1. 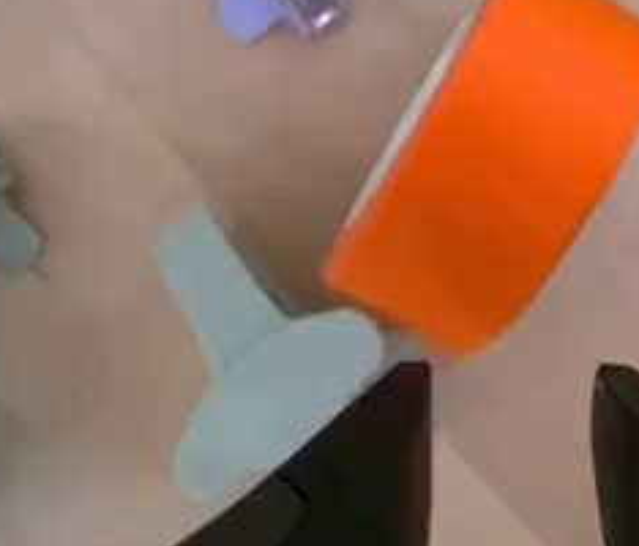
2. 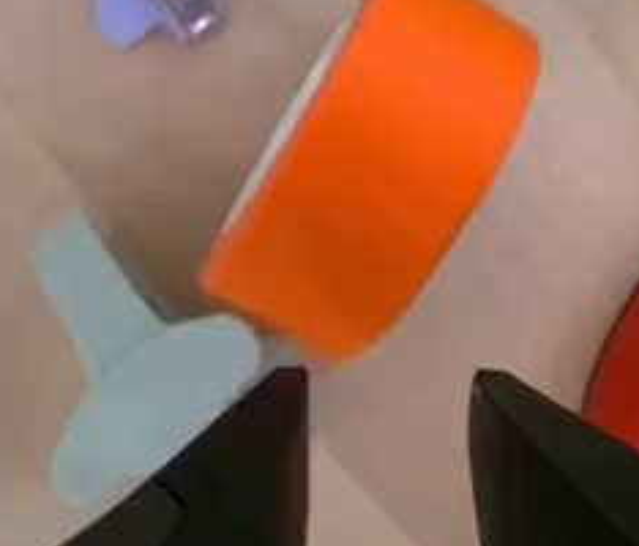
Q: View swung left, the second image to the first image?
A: Yes
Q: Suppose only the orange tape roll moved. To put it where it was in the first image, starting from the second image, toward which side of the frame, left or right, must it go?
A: Right
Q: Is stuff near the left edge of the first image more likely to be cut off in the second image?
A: Yes
